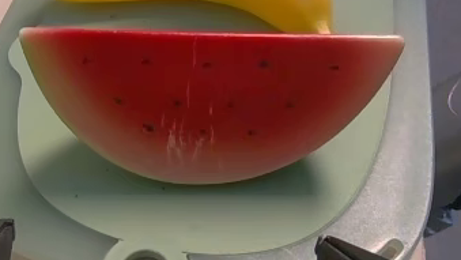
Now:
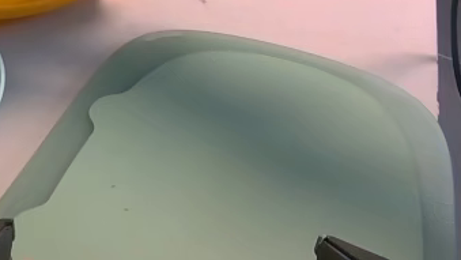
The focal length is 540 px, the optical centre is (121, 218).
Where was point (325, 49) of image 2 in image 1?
out of view
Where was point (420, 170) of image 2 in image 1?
out of view
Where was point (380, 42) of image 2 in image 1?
out of view
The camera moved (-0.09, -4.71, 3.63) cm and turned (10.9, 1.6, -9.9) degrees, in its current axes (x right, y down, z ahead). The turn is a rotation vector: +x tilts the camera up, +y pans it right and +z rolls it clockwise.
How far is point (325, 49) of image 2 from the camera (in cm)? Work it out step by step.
Same point in image 1: out of view, so can't triangulate
Estimated depth ~ 36.3 cm
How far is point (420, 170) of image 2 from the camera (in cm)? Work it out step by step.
Same point in image 1: out of view, so can't triangulate
Estimated depth ~ 28.5 cm
